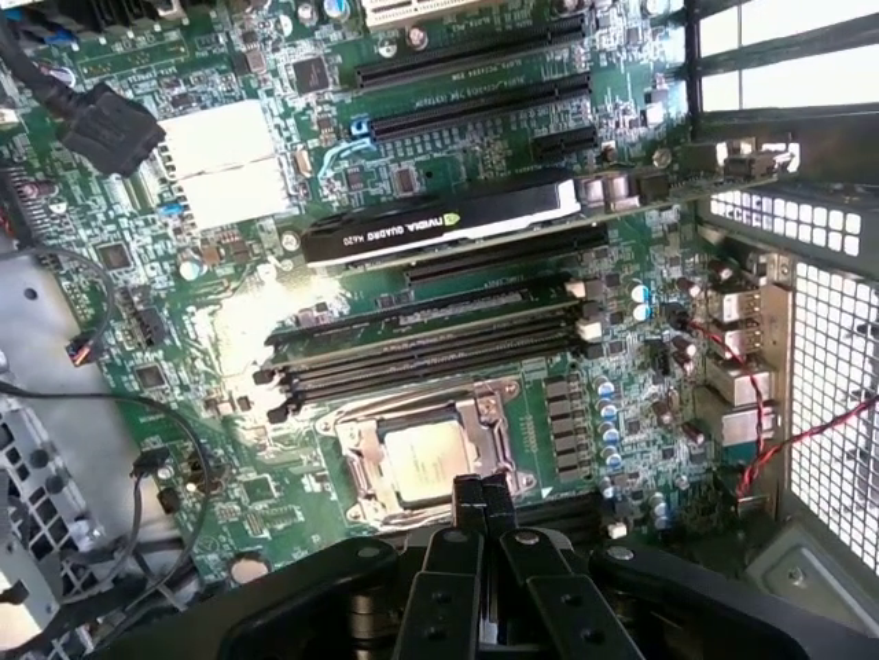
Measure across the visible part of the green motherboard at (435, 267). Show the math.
Actual size ≈ 26.3 cm
Endpoints: (119, 300), (697, 241)
Size in pixels = √((697 - 119)² + (300 - 241)²) = 581 px
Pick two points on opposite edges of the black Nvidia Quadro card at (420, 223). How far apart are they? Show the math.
Actual size ≈ 8.8 cm
Endpoints: (302, 249), (575, 191)
Size in pixels = √((575 - 302)² + (249 - 191)²) = 279 px
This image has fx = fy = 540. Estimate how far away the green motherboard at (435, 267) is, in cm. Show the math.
Depth = focal length · actual size / size in pixels = 540 · 26.3 / 581 = 24.4 cm
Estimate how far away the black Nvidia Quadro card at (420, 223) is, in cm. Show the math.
Depth = focal length · actual size / size in pixels = 540 · 8.8 / 279 = 17.0 cm
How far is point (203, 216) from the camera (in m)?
0.22
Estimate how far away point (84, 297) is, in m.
0.24
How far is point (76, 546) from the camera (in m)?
0.30
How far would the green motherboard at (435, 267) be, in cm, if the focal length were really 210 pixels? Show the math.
Depth = focal length · actual size / size in pixels = 210 · 26.3 / 581 = 9.5 cm
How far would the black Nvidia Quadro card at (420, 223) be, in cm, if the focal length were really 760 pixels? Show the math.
Depth = focal length · actual size / size in pixels = 760 · 8.8 / 279 = 24.0 cm
